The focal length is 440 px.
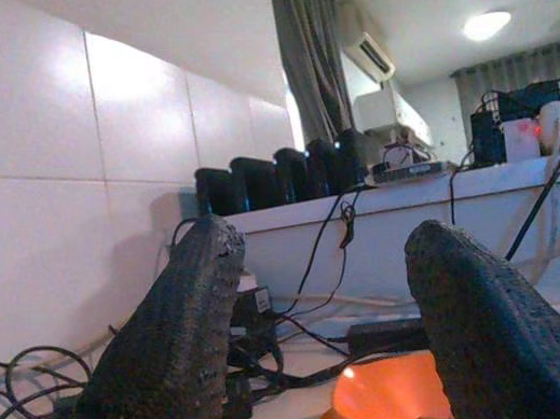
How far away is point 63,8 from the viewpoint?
733mm

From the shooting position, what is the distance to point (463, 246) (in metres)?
0.083

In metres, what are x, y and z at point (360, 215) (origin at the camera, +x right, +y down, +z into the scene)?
(0.126, 0.011, 0.680)

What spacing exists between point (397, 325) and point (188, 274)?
1.941 ft

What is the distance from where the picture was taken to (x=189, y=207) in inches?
36.19

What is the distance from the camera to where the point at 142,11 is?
90.0 cm

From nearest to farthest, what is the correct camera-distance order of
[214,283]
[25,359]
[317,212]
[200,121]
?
1. [214,283]
2. [25,359]
3. [317,212]
4. [200,121]

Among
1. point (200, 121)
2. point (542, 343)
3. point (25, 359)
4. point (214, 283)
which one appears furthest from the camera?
point (200, 121)

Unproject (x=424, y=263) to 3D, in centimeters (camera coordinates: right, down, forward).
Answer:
(3.1, 1.2, 9.2)

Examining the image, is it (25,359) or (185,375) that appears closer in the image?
(185,375)

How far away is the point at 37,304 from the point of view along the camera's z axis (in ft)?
1.961

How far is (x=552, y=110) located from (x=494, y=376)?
617 millimetres

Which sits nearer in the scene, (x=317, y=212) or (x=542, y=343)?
(x=542, y=343)

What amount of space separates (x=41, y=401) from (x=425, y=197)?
1.898 ft

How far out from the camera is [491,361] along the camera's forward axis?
0.212 ft

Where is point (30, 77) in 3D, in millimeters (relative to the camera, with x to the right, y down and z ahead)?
(-372, -198, 657)

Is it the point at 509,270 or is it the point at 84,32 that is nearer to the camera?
the point at 509,270

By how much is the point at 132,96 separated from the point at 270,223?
366mm

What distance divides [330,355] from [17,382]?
0.414m

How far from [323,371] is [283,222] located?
0.853 ft

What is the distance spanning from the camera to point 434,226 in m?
0.100

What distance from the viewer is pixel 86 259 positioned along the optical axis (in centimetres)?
68.7

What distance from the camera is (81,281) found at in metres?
0.670
